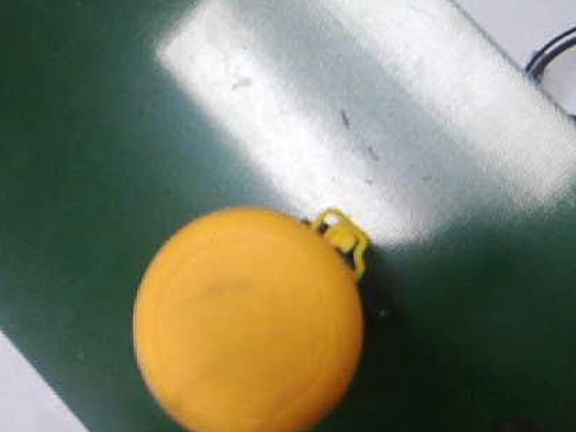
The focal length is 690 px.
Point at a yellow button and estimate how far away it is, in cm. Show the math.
Pixel: (250, 323)
Endpoints: (164, 244), (330, 410)
Span in pixels = √((330 − 164)² + (410 − 244)²) = 235 px
Actual span ≈ 3.9 cm
Distance = focal length × actual span ÷ span in pixels = 690 × 3.9 ÷ 235 = 11.5 cm
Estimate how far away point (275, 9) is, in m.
0.181
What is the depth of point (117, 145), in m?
0.190
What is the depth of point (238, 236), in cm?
11.1
